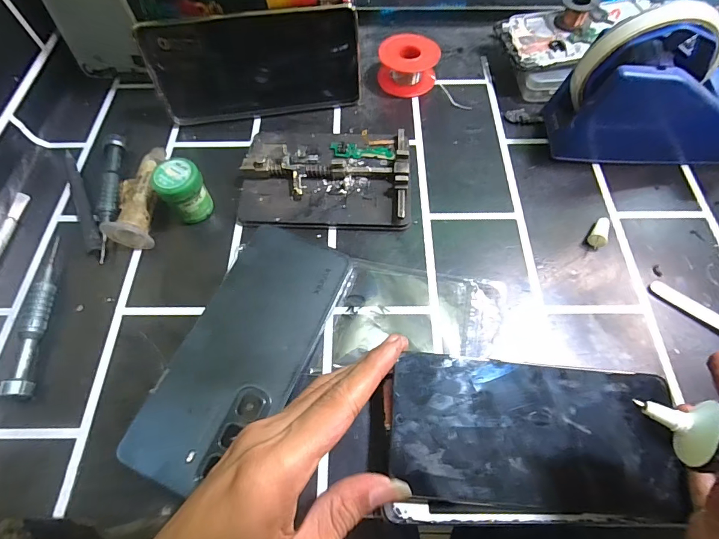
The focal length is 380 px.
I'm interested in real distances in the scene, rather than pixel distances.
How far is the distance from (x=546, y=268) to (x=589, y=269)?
3.0 cm

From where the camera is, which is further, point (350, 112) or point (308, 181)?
point (350, 112)

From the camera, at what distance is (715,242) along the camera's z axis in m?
0.276

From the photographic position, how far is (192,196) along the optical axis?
0.867 ft

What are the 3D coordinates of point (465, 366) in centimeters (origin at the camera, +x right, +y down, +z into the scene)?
(6.0, 5.5, 21.5)

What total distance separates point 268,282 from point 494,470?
172mm

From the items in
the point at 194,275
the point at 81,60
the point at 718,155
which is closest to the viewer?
the point at 194,275

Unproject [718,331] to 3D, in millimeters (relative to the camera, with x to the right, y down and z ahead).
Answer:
(231, 40, 245)

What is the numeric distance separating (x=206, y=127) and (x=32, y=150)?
139 mm

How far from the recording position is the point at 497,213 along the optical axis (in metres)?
0.290

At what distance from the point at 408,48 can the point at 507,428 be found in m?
0.315

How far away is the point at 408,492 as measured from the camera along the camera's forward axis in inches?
6.78

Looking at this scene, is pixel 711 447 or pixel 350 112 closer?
pixel 711 447

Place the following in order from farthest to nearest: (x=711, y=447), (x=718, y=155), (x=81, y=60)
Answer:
(x=81, y=60), (x=718, y=155), (x=711, y=447)

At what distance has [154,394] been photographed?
22.1 cm

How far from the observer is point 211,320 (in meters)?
0.242

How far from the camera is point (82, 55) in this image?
1.159 ft

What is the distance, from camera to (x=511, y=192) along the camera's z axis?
0.978 ft

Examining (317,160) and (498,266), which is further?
(317,160)

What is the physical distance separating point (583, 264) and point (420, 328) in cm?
12.7

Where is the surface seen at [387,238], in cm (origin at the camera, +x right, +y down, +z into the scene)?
(2.1, -2.3, 28.1)

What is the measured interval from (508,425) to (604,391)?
0.061 meters

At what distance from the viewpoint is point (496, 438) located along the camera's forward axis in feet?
0.662
